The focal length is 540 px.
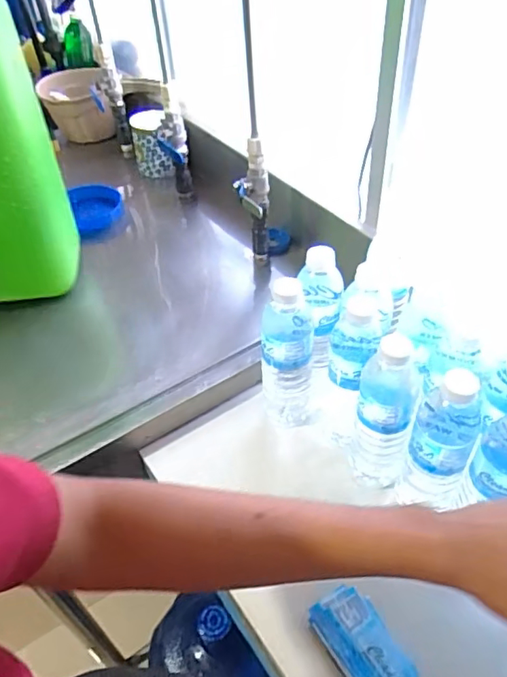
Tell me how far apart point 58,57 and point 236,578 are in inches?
50.61

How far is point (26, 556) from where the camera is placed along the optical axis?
11.65 inches

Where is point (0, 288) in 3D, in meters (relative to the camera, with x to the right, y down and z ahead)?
(-0.353, -0.069, 0.783)

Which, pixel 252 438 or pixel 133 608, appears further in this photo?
pixel 133 608

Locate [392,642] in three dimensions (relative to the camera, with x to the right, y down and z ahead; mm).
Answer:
(131, 287, 492)

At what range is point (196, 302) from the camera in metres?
0.840

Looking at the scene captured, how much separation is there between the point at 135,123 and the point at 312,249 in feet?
1.975

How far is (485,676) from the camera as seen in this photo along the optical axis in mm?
467

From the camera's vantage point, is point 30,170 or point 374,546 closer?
point 374,546

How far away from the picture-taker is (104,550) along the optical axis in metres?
0.339

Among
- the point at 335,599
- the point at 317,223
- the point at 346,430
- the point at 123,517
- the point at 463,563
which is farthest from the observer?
the point at 317,223

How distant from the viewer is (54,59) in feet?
4.180

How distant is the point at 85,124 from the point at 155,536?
1.048 m

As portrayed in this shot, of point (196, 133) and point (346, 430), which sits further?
point (196, 133)

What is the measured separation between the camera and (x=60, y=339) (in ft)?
2.657

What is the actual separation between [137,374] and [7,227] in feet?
0.841

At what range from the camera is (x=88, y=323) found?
838 mm

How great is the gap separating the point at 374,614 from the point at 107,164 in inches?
40.62

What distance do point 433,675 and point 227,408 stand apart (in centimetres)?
37.9

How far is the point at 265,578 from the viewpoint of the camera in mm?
347

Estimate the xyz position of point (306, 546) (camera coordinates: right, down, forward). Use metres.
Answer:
(0.033, 0.130, 0.332)

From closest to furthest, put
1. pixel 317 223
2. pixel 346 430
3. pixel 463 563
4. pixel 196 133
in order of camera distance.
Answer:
pixel 463 563 < pixel 346 430 < pixel 317 223 < pixel 196 133

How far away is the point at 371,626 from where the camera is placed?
501mm
